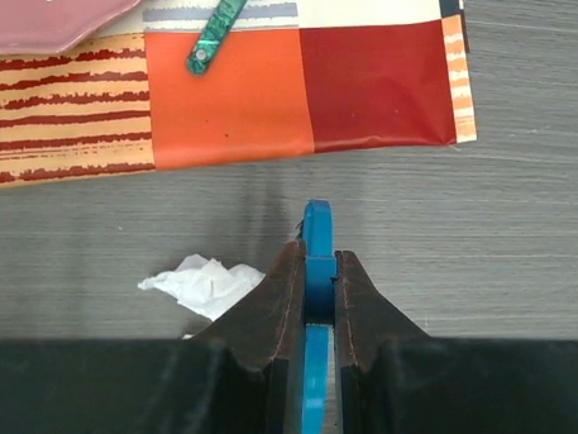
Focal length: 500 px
The vector from the surface at column 119, row 180 to the surface at column 80, row 120 has a length of 39 millimetres.
The depth at the surface at column 261, row 161 is 301 millimetres.
The camera is separated from the surface at column 80, row 120 by 285 millimetres.
From where the picture was taken, the surface at column 419, row 130 is about 300 millimetres away.
The estimated distance from the surface at column 424, row 230 to the surface at column 549, row 29 is 164 millimetres.
Measured from the camera, the surface at column 424, row 230 is 310 millimetres away.
